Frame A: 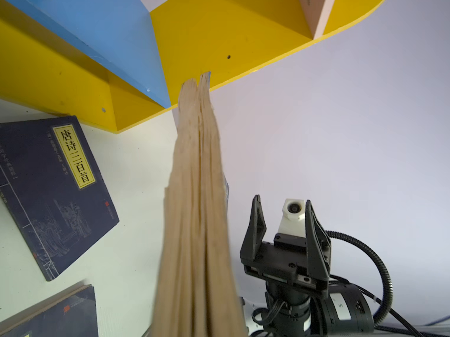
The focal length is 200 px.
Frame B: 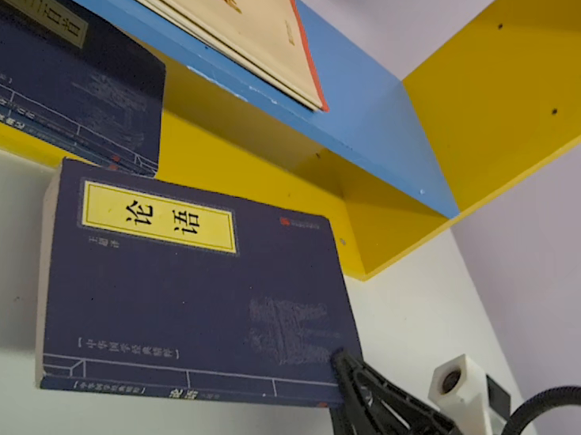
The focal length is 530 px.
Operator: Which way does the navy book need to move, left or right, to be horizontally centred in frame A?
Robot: Right
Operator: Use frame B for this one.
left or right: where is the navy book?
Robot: Left
